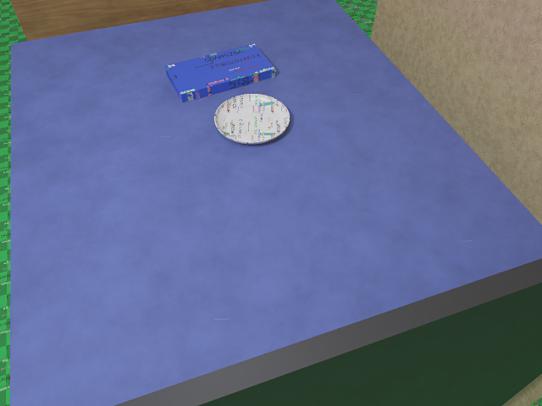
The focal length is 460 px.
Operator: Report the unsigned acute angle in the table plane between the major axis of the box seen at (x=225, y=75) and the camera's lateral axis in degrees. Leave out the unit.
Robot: 26
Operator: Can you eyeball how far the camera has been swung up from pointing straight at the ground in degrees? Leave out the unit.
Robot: 40
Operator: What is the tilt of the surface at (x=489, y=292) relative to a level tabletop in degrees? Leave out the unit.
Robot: 0
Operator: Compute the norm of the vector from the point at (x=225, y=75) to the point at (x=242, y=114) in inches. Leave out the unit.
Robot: 4
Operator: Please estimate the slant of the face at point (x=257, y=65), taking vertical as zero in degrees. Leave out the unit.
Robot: 90
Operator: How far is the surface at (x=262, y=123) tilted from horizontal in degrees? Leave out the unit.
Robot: 0
